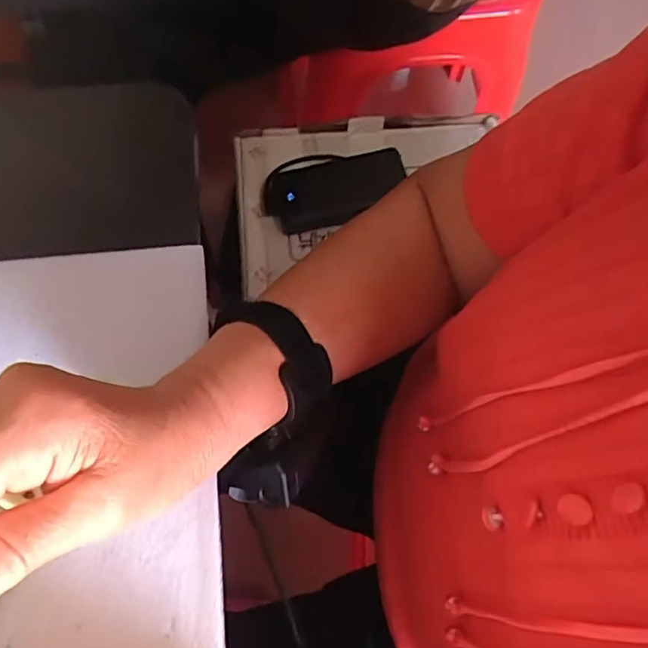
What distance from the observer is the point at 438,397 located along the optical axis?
32.8 centimetres

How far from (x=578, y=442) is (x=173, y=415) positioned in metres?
0.16

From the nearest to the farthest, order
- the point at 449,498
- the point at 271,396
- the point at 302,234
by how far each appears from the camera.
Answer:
the point at 271,396 → the point at 449,498 → the point at 302,234

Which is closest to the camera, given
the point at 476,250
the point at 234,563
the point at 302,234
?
the point at 476,250

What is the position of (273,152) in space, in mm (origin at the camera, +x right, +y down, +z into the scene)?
(-64, -214, 700)

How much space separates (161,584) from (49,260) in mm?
190

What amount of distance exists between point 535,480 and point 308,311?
135 millimetres

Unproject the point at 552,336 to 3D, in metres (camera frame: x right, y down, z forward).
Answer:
(0.097, 0.005, 0.246)

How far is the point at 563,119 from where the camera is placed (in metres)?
0.27

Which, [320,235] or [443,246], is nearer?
[443,246]

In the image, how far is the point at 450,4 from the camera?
0.63 m

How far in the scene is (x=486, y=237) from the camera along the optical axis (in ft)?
1.06

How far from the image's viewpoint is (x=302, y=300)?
1.002ft

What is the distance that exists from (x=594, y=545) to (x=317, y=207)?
1.676 ft

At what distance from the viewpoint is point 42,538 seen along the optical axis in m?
0.18

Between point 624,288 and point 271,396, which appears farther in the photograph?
point 271,396

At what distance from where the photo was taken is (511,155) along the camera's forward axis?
0.29 metres

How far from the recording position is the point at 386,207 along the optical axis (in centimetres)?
35.1

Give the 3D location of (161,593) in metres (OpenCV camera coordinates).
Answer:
(-0.081, 0.134, 0.274)

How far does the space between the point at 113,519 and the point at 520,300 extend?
0.20 metres

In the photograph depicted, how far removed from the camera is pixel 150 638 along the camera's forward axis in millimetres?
270

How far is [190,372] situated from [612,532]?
185 millimetres

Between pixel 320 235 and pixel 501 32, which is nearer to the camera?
pixel 320 235
